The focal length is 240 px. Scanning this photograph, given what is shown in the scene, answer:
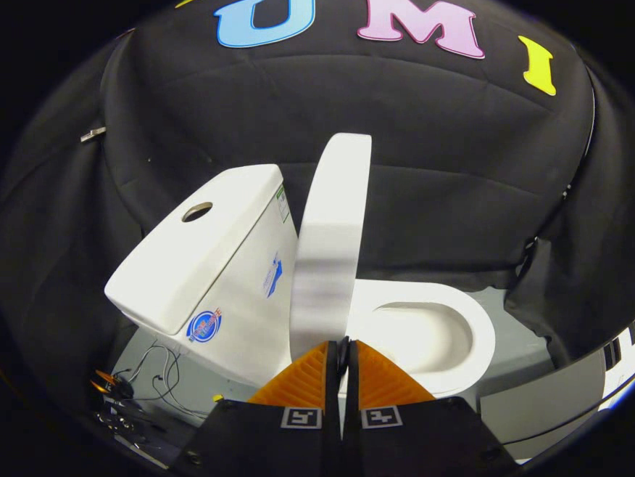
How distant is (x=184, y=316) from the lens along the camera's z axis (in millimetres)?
204

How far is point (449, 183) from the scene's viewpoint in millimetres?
677

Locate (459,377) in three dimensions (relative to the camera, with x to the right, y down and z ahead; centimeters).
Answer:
(28.8, 33.2, 34.4)

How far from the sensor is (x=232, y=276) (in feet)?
0.947

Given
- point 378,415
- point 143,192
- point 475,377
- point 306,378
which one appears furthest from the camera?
point 143,192

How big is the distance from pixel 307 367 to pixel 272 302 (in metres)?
0.311

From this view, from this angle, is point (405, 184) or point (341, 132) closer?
point (341, 132)

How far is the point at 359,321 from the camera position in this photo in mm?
515

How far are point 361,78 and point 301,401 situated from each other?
70.9 cm

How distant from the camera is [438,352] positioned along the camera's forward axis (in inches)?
19.77

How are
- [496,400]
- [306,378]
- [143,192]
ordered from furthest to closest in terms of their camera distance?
[143,192] → [496,400] → [306,378]

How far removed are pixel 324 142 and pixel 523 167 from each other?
0.701 meters

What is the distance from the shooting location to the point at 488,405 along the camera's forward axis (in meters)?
0.474

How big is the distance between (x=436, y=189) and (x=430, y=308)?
43.9 cm

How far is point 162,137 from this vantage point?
0.626 meters

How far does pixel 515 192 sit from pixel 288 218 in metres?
0.818

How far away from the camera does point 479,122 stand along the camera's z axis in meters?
0.507

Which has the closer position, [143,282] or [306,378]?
[306,378]

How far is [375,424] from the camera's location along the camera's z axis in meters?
0.053

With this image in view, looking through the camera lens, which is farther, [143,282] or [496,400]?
[496,400]

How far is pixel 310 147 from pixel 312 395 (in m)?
0.688

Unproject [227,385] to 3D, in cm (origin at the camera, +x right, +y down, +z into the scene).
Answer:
(-36.5, 62.5, 68.6)

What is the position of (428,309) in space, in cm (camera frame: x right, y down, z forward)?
(29.0, 21.4, 55.0)
